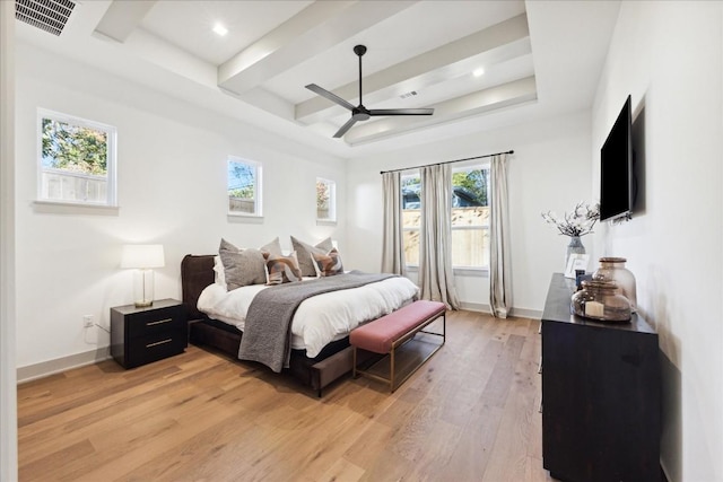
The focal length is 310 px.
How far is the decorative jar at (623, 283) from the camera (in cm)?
172.1
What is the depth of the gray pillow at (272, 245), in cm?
412.1
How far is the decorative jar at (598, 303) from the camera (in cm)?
148.3
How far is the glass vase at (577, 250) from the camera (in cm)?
309.6
